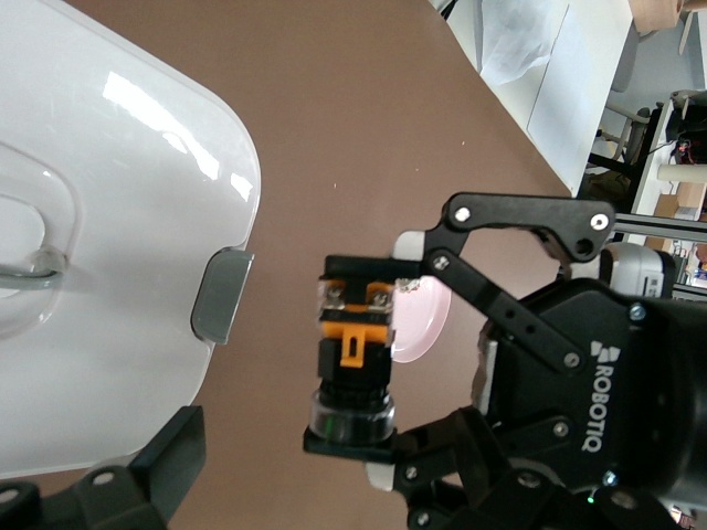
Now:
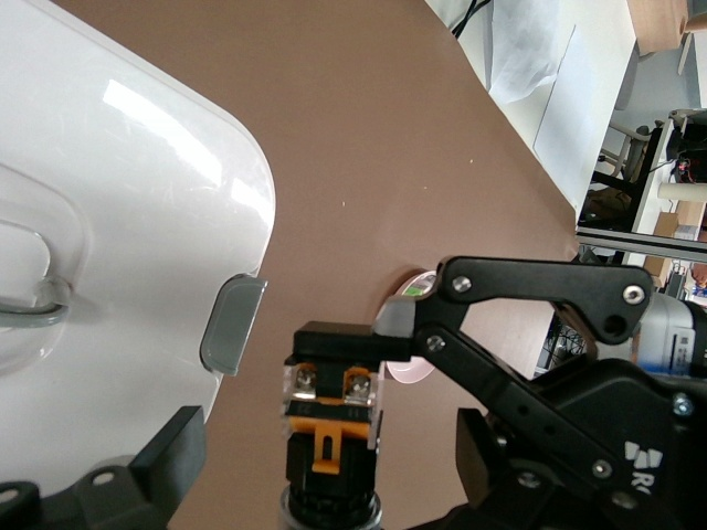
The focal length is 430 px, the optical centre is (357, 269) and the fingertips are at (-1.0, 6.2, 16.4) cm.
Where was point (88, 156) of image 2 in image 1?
[78, 133]
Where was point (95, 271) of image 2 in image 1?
[88, 242]
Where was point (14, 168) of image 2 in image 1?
[8, 144]
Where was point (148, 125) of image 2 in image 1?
[134, 103]
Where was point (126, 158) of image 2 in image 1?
[114, 135]
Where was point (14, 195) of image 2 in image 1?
[9, 170]
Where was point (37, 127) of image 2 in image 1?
[28, 105]
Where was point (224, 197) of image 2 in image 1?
[210, 172]
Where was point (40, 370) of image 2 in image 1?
[40, 334]
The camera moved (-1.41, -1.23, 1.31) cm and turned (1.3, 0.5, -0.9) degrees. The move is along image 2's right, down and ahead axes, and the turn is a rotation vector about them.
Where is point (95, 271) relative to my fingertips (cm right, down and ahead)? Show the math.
In image 1: (88, 242)
Lens distortion: small
With the camera's turn undone = (88, 242) rotated by (-1.3, -0.5, 0.9) degrees = (83, 247)
Disparity in y = 247 - 271 = -24 px
Pixels from centre = 247 - 269 = -22 px
Depth = (focal length * move down - pixels from centre * move ahead) / disparity = (430 * (-1.23) - (-22) * 1.31) / (-24) = (-528.9 - (-28.82)) / (-24) = -500.08 / (-24) = 20.8 cm
Right of the camera = (x - centre x) * depth / focal length = (95 - 357) * 20.8 / 430 = -12.7 cm
Down from the camera = (y - centre y) * depth / focal length = (271 - 269) * 20.8 / 430 = 0.1 cm
Offset = (right, down, depth) - fingertips = (-12.7, 0.1, 20.8) - (-1.0, 6.2, 16.4) = (-11.7, -6.1, 4.4) cm
Between the fingers? no
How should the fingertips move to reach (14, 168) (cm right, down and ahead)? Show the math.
In image 1: (8, 144)
Lens distortion: small
With the camera's turn undone = (8, 144) rotated by (-1.3, -0.5, 0.9) degrees = (6, 148)
Disparity in y = 148 - 168 = -20 px
Pixels from centre = 148 - 269 = -121 px
Depth = (focal length * move down - pixels from centre * move ahead) / disparity = (430 * (-1.23) - (-121) * 1.31) / (-20) = (-528.9 - (-158.51)) / (-20) = -370.39 / (-20) = 18.5 cm
Right of the camera ~ -14.9 cm
Down from the camera ~ -4.4 cm
Offset = (right, down, depth) - fingertips = (-14.9, -4.4, 18.5) - (-1.0, 6.2, 16.4) = (-13.9, -10.6, 2.1) cm
Between the fingers? no
